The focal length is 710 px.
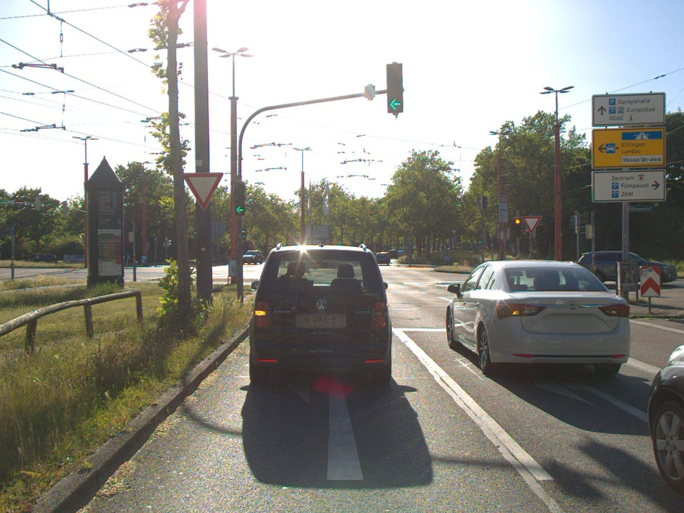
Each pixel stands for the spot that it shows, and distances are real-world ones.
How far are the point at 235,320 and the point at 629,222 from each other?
221ft

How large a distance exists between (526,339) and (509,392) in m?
0.77

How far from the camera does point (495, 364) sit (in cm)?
910

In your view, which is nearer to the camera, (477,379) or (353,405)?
(353,405)

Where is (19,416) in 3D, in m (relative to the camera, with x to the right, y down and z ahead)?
(-2.56, 1.20, 5.56)

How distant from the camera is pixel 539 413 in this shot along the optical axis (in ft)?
22.7

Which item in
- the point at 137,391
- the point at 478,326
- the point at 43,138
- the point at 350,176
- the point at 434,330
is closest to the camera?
the point at 137,391

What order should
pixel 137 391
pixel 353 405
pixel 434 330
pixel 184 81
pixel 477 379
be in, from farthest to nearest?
pixel 434 330 > pixel 184 81 > pixel 477 379 > pixel 353 405 > pixel 137 391

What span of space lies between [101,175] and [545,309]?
82.1 ft

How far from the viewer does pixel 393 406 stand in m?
7.51

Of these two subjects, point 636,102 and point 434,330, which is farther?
point 636,102

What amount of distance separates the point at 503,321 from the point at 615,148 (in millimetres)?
15795

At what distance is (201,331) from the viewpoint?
1206 centimetres

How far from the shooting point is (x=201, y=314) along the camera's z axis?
12.6 m

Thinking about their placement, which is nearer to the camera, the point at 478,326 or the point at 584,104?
the point at 478,326

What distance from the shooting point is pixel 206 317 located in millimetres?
13650

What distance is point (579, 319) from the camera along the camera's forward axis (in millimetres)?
8605

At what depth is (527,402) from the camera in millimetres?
7652

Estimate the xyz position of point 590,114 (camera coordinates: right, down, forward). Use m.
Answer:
(7.87, -4.30, 22.55)

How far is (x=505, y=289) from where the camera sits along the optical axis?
30.0 ft

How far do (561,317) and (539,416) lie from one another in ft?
6.62

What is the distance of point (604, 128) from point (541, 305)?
1587 centimetres

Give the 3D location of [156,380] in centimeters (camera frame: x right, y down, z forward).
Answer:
(-199, 127, 755)
